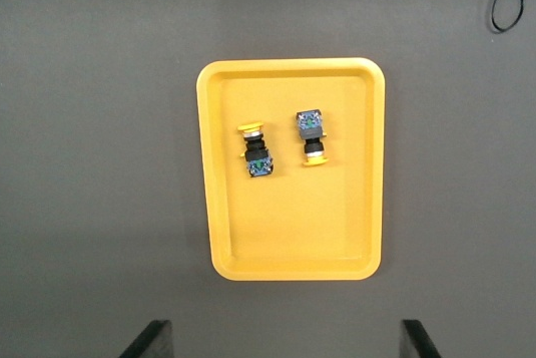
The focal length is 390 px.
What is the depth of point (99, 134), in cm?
59.9
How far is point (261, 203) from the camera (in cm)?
61.4
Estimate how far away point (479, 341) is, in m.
0.66
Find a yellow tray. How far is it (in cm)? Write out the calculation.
Pixel: (293, 269)
Endpoints: (291, 59), (291, 280)
Apparent size = 280 - 59 = 221 px
Actual size ≈ 33.3 cm
Depth = focal length * actual size / apparent size = 390 * 33.3 / 221 = 58.8 cm
